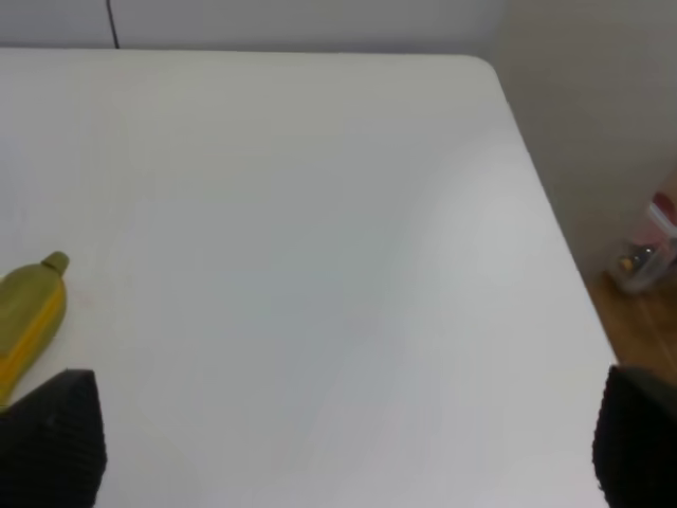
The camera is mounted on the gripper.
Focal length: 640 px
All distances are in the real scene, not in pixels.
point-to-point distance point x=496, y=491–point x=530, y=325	13.6 cm.
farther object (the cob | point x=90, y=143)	Point x=90, y=143.
